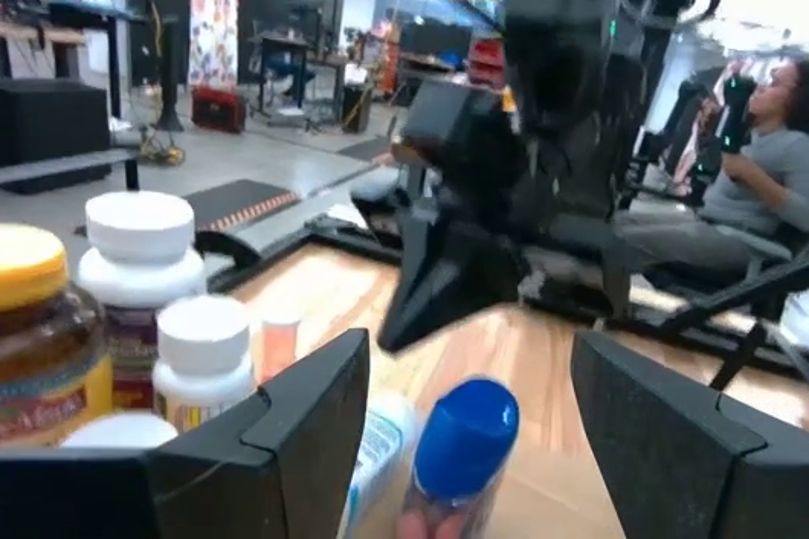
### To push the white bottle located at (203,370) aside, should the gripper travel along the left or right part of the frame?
left

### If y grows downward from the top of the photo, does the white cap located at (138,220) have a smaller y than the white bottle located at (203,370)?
yes

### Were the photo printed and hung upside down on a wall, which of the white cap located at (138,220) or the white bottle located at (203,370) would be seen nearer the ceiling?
the white bottle

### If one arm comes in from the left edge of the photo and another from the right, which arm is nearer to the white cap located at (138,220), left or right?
left

